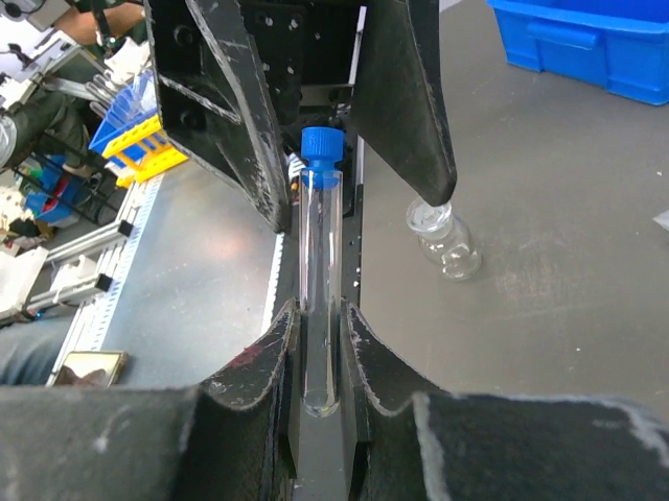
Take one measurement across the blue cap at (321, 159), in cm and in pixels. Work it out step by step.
Physical size ≈ 1.7 cm
Edge pixels: (320, 188), (323, 128)
Size in pixels = √((323 - 320)² + (188 - 128)²) = 60 px
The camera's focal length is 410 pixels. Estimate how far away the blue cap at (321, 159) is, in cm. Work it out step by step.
Distance = focal length × physical size / size in pixels = 410 × 1.7 / 60 = 11.6 cm
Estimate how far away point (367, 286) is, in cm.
44.5
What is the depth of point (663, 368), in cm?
27.9
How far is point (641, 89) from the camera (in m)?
0.368
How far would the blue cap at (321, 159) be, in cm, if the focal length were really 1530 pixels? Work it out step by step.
Distance = focal length × physical size / size in pixels = 1530 × 1.7 / 60 = 43.4 cm
